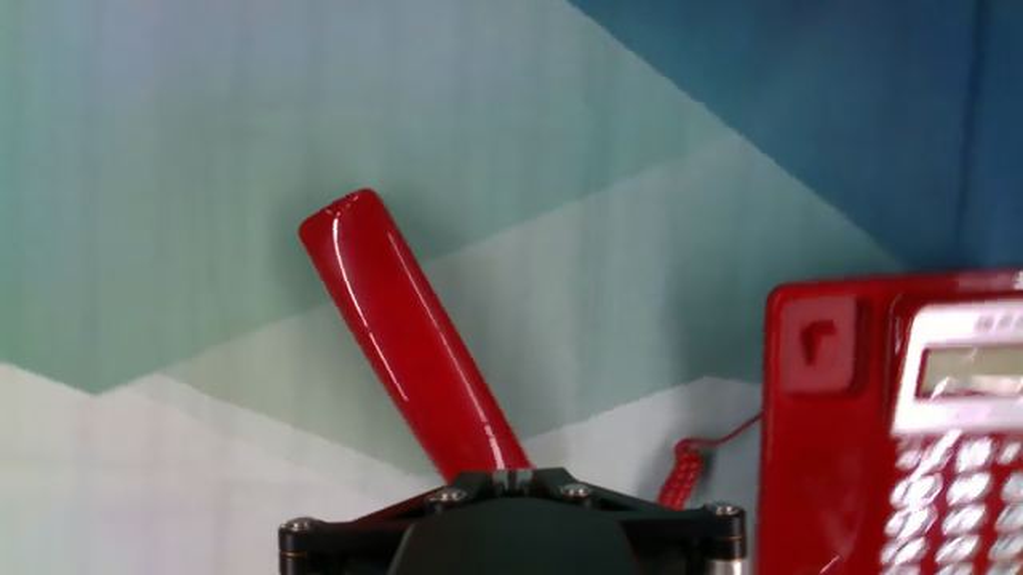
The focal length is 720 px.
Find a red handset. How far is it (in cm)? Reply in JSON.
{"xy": [363, 261], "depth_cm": 37.5}
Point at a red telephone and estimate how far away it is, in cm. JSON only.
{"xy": [892, 454], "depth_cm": 34.4}
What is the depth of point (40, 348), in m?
0.387
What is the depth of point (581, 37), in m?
0.406
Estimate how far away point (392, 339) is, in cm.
37.7
